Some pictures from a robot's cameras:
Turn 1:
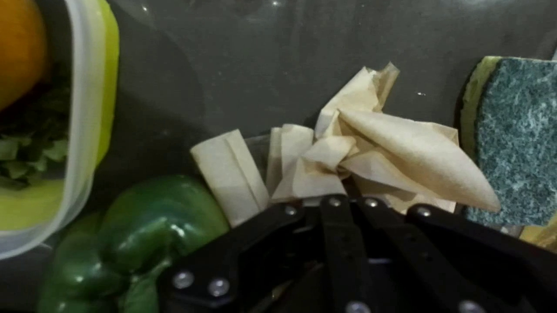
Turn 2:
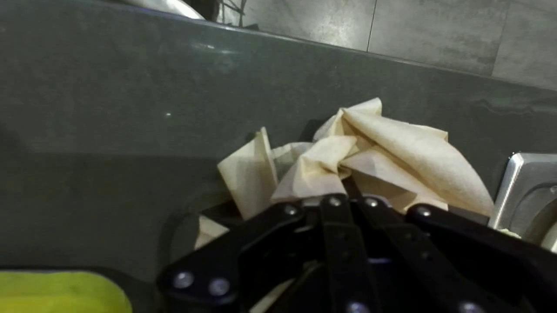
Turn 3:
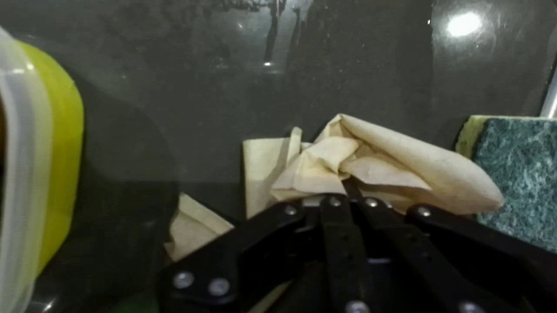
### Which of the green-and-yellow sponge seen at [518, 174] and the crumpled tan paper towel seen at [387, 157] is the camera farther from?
The green-and-yellow sponge

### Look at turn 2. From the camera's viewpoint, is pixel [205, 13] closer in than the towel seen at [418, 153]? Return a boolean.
False

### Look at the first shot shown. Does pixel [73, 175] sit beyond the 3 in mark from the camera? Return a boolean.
True

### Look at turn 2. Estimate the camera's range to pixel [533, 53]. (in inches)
51.9 in

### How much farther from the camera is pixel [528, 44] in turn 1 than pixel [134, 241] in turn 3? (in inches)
1.3 in

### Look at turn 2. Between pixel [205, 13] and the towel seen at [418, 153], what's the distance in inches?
35.2 in

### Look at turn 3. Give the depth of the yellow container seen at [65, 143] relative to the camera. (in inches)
4.7 in

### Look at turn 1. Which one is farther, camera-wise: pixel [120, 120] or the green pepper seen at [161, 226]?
Pixel [120, 120]

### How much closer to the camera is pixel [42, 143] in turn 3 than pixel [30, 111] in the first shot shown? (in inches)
2.0 in

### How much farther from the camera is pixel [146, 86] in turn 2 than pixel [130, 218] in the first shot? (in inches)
1.1 in

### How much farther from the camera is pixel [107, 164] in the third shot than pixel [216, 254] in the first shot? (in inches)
2.5 in

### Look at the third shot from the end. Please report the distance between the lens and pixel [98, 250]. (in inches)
4.8 in

